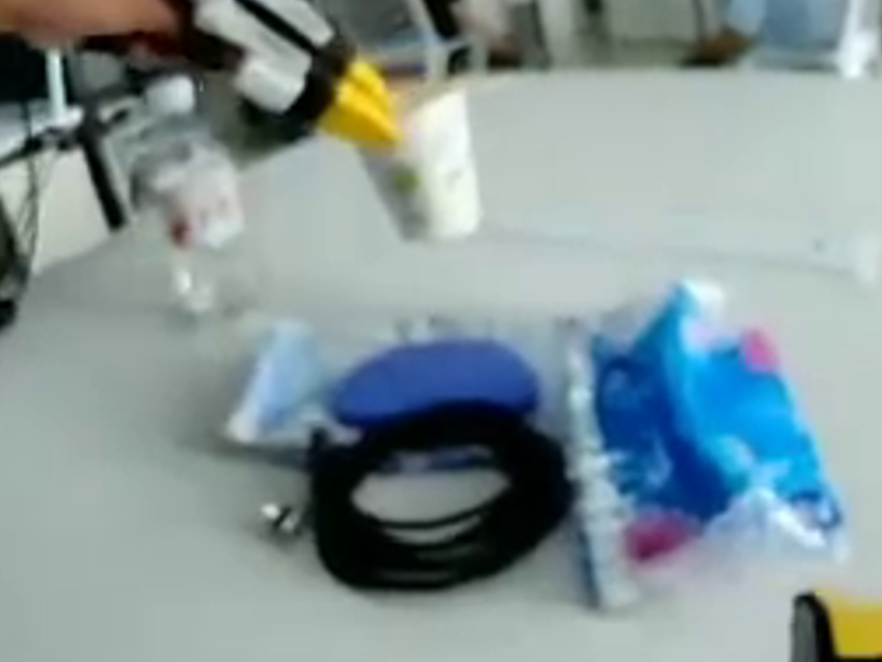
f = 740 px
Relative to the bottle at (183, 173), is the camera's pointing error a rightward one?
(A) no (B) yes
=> B
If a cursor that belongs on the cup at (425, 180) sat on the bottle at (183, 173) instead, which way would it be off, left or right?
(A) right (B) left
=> B
